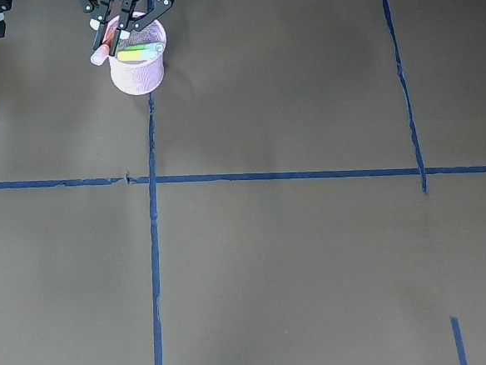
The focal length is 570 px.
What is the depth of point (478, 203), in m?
0.843
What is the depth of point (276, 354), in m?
0.745
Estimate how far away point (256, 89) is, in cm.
90.3
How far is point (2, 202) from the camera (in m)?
0.814
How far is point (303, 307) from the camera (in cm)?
77.2
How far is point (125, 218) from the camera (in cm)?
81.4
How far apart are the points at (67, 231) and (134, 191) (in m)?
0.107
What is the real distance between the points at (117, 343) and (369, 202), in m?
0.403
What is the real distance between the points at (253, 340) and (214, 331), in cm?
5.2
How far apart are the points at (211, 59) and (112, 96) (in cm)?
16.8
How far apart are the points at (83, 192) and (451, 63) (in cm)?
61.9
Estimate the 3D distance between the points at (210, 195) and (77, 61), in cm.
30.1
